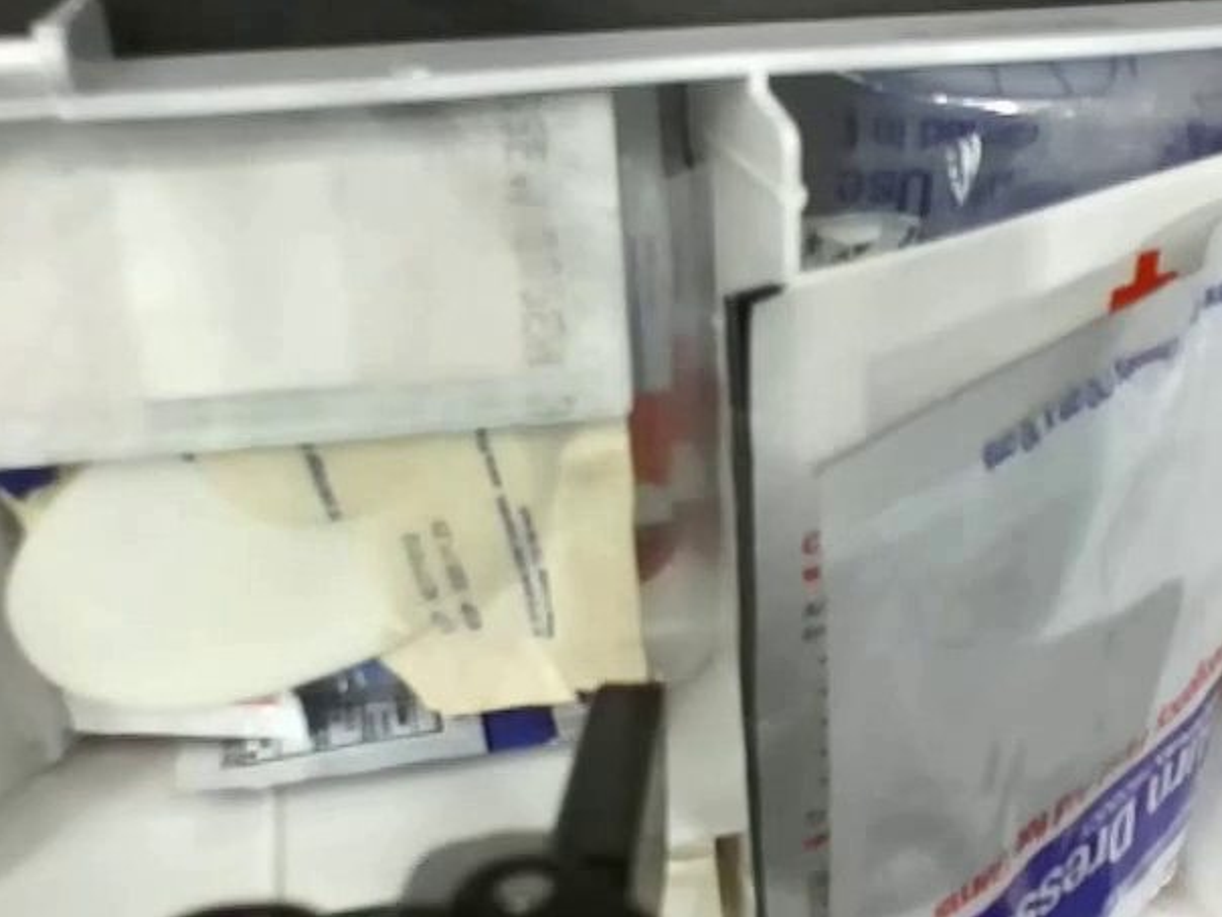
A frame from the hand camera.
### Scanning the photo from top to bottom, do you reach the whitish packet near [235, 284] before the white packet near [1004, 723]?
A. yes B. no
A. yes

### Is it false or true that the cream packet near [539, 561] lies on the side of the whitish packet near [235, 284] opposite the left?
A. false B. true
B. true

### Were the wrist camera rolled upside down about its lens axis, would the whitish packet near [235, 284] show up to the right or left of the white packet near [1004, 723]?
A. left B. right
B. right

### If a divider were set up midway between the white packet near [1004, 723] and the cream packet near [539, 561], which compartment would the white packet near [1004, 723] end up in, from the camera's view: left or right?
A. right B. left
A. right

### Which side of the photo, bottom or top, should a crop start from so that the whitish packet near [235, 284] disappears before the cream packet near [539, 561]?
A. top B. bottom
A. top

